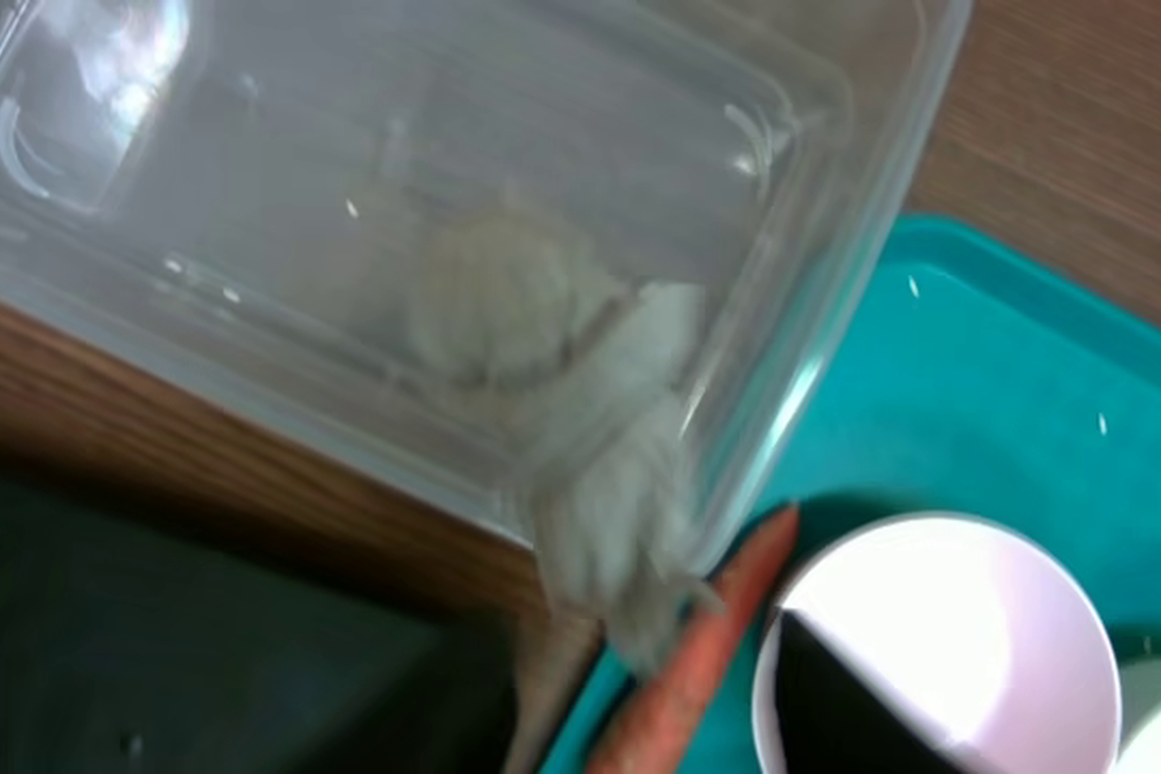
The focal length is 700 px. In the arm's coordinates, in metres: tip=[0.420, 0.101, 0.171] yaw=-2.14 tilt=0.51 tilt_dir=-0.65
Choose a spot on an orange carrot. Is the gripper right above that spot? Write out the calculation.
Orange carrot: pixel (648, 734)
Going straight down, the gripper lands at: (614, 501)
Gap right in the picture: about 0.011 m
Gap up in the picture: about -0.077 m
Picture right, in the arm's axes = (cos(yaw), sin(yaw)) = (cos(-2.14), sin(-2.14)) = (-0.539, -0.842)
Picture up, in the arm's axes = (-sin(yaw), cos(yaw)) = (0.842, -0.539)
Move = gap right * picture right + gap up * picture up = 0.011 * (-0.539, -0.842) + (-0.077) * (0.842, -0.539) = (-0.071, 0.032) m
New position = tip + move = (0.420, 0.101) + (-0.071, 0.032) = (0.349, 0.133) m
Length of the move = sqrt((-0.071)^2 + 0.032^2) = 0.078 m
Lined up (within 0.02 m)? 0.078 >= 0.02, so no
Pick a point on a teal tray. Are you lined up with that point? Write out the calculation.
Teal tray: pixel (1011, 407)
Going straight down, the gripper lands at: (614, 501)
Gap right in the picture: about 0.154 m
Gap up in the picture: about 0.037 m
Picture right, in the arm's axes = (cos(yaw), sin(yaw)) = (cos(-2.14), sin(-2.14)) = (-0.539, -0.842)
Picture up, in the arm's axes = (-sin(yaw), cos(yaw)) = (0.842, -0.539)
Move = gap right * picture right + gap up * picture up = 0.154 * (-0.539, -0.842) + 0.037 * (0.842, -0.539) = (-0.052, -0.150) m
New position = tip + move = (0.420, 0.101) + (-0.052, -0.150) = (0.368, -0.049) m
Length of the move = sqrt((-0.052)^2 + (-0.150)^2) = 0.159 m
Lined up (within 0.02 m)? 0.159 >= 0.02, so no
